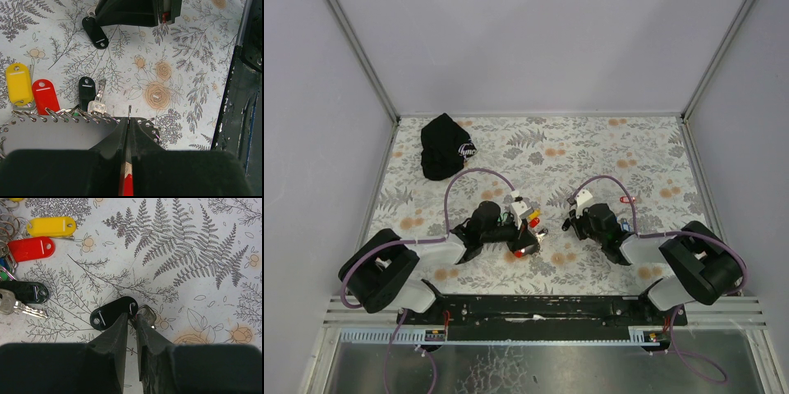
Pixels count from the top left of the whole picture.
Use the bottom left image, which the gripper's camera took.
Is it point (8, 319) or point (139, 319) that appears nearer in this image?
point (139, 319)

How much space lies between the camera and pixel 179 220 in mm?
173

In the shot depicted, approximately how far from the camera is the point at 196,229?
172mm

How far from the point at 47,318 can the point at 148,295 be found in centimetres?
10.1

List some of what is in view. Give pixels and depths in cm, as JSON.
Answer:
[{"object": "black-tagged key", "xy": [22, 292], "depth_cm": 15.0}, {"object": "red tag", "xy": [30, 249], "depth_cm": 15.9}, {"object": "loose black tag", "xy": [112, 313], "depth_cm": 15.1}, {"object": "yellow tag", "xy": [51, 226], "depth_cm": 16.3}]

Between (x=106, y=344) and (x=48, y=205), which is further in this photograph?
(x=48, y=205)

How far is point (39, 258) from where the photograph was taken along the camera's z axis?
16.2 centimetres

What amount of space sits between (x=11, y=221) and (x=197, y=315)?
0.708ft

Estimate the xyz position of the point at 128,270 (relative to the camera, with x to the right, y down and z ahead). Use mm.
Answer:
(-4, -28, 164)

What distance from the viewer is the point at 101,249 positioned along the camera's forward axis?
0.166m

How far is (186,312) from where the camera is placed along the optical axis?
0.523 feet

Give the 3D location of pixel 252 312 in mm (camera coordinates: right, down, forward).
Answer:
(121, 15, 161)

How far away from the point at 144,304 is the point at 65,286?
0.081 m

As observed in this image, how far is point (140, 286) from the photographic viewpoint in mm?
162

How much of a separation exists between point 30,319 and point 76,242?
0.089 meters

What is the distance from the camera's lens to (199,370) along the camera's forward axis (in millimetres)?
31

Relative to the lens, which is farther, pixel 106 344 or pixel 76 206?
pixel 76 206

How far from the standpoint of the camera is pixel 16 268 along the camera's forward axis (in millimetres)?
160
